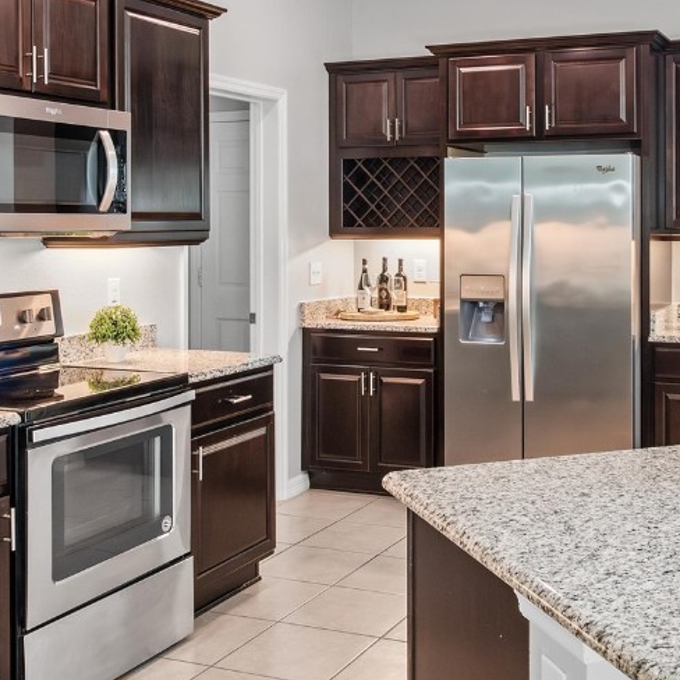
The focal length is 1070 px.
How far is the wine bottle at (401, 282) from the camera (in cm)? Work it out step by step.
Opposite edges: (400, 258), (400, 312)
True span ≈ 30.4 cm
Span in the image = 312 − 258 = 54 px
Depth = focal length × true span ÷ span in the image = 1070 × 30.4 ÷ 54 = 602.4 cm
